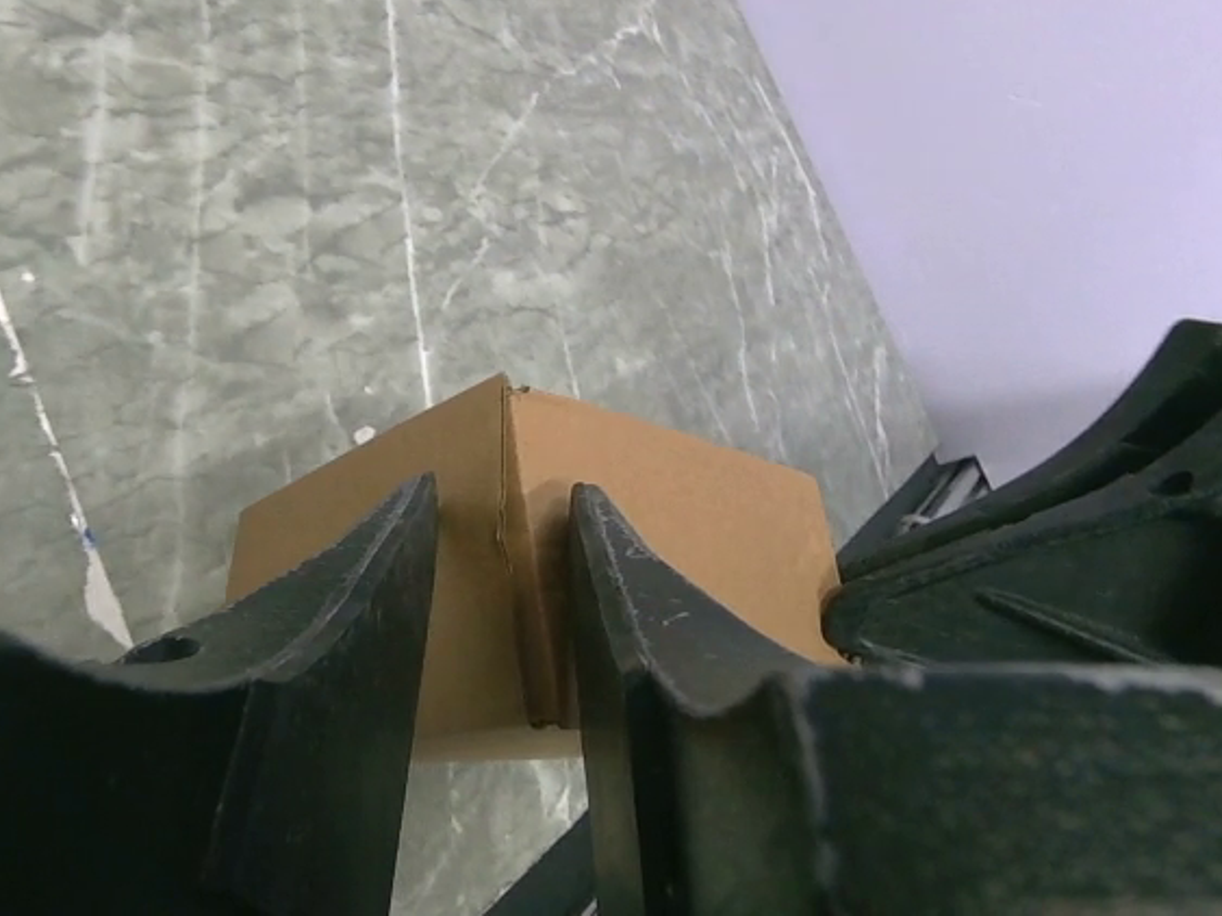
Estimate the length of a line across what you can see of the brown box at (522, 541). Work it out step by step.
True span ≈ 5.6 cm
Opposite edges: (471, 389), (572, 687)
Apparent span = √((572 − 471)² + (687 − 389)²) = 315 px
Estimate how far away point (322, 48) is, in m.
0.30
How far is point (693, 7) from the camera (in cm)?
59.2
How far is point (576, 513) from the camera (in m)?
0.13
